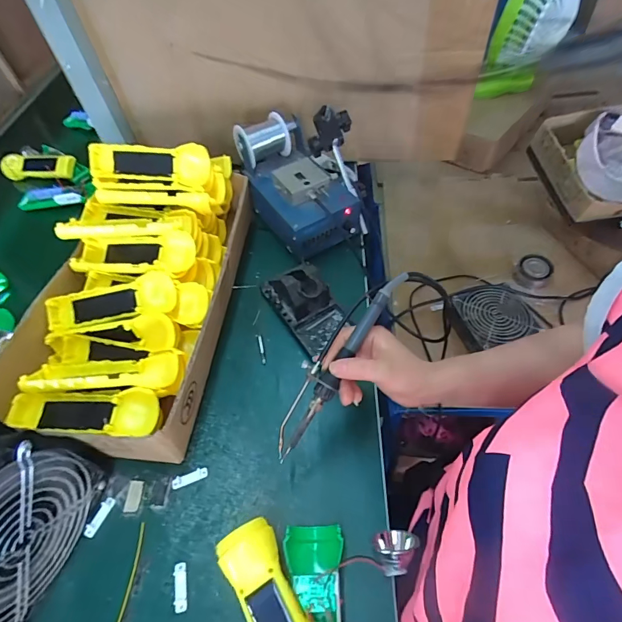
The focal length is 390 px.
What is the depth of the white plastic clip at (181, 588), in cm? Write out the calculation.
Endpoints: (180, 562), (180, 613)
Real size: about 4.7 cm
Apparent size = 613 - 562 = 51 px
Depth = focal length * real size / apparent size = 390 * 4.7 / 51 = 35.9 cm
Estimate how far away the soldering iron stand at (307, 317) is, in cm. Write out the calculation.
Endpoints: (267, 280), (320, 354)
Real size: about 12.0 cm
Apparent size = sqrt((320 - 267)^2 + (354 - 280)^2) = 91 px
Depth = focal length * real size / apparent size = 390 * 12.0 / 91 = 51.4 cm
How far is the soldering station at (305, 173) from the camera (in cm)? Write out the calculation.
Endpoints: (273, 110), (316, 255)
Real size: about 23.2 cm
Apparent size = sqrt((316 - 273)^2 + (255 - 110)^2) = 151 px
Depth = focal length * real size / apparent size = 390 * 23.2 / 151 = 59.9 cm
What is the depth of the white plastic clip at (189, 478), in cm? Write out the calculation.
Endpoints: (171, 485), (208, 471)
Real size: about 4.2 cm
Apparent size = sqrt((208 - 171)^2 + (485 - 471)^2) = 40 px
Depth = focal length * real size / apparent size = 390 * 4.2 / 40 = 41.0 cm
